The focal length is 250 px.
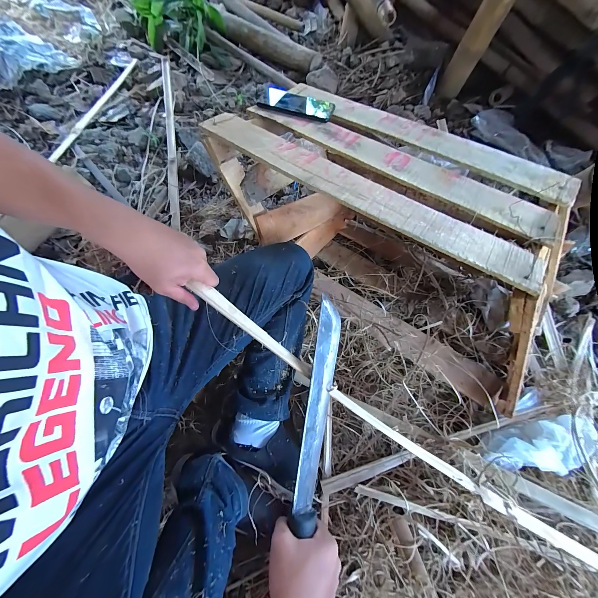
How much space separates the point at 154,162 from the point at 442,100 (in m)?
1.108

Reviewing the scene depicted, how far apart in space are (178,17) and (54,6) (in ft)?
2.130

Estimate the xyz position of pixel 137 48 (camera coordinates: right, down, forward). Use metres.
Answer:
(-0.687, -1.070, 1.083)

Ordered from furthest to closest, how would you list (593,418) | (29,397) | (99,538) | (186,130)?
1. (186,130)
2. (593,418)
3. (99,538)
4. (29,397)

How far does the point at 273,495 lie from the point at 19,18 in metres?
2.146

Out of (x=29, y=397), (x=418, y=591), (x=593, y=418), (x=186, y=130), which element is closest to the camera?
(x=29, y=397)

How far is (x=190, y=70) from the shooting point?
3.327ft

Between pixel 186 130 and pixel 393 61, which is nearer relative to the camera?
pixel 186 130

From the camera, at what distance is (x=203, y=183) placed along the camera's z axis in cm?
82.2

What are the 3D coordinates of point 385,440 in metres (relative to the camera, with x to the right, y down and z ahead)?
(0.193, 0.318, 0.569)

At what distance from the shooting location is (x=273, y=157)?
1.436 feet

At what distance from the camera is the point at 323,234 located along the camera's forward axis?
0.708 m

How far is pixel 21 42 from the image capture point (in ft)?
3.361

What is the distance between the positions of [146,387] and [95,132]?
1003mm

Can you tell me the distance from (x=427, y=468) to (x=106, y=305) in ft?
2.166

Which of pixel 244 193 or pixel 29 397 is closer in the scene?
pixel 29 397

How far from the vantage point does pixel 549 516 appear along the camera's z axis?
18.45 inches

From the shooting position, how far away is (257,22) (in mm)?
1048

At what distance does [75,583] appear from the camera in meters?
0.267

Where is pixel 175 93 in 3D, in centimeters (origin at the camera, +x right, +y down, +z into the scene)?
(-45.7, -75.9, 93.9)

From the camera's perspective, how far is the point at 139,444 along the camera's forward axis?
13.95 inches

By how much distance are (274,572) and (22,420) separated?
28.5 cm

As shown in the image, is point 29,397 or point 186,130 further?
point 186,130
